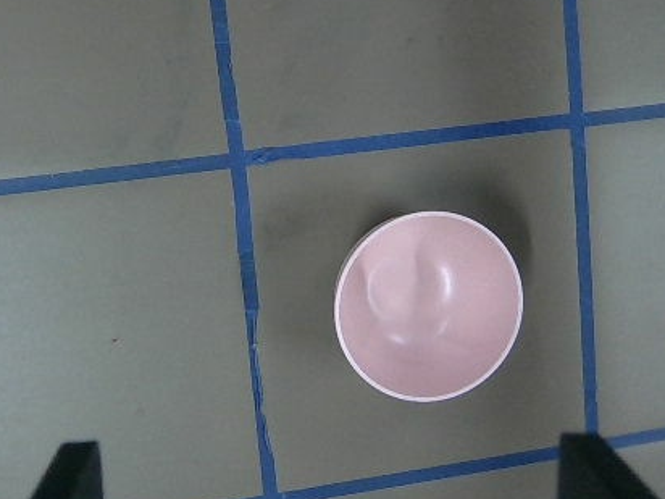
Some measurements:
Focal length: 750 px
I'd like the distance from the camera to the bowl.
20.1 inches
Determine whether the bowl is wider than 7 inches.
no
